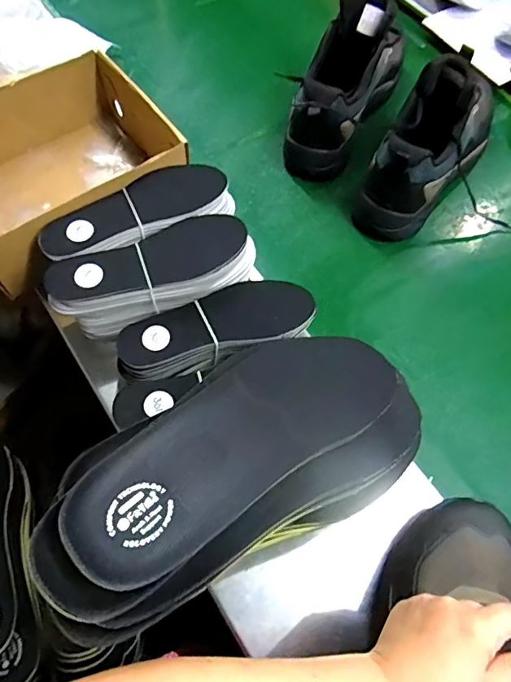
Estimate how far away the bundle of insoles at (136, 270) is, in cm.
52.8
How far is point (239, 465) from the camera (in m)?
0.360
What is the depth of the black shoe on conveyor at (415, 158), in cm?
64.0
